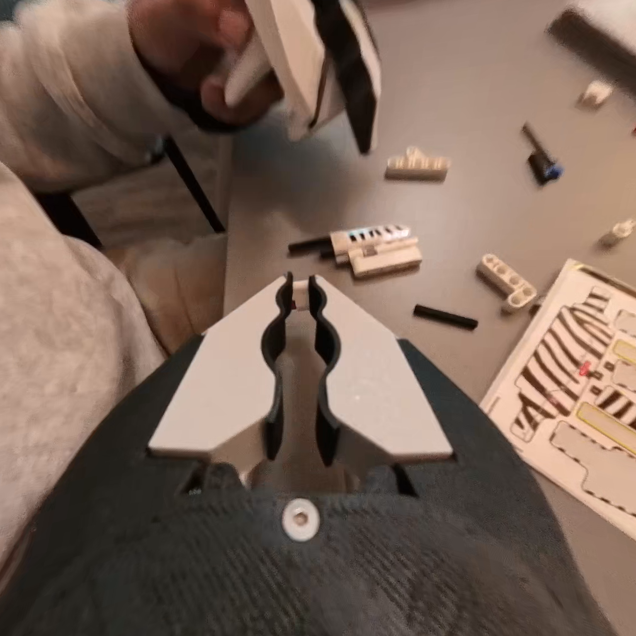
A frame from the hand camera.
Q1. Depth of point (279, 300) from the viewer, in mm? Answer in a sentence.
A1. Point (279, 300) appears at a camera distance of 113 mm.

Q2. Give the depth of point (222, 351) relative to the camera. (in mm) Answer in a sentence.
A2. The distance from the camera to point (222, 351) is 88 mm.

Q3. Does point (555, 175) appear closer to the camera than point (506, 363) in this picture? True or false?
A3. False.

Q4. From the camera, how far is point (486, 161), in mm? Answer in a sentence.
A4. Point (486, 161) is at a depth of 210 mm.

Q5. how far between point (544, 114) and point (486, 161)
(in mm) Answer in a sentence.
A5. The estimated distance from point (486, 161) to point (544, 114) is 62 mm.

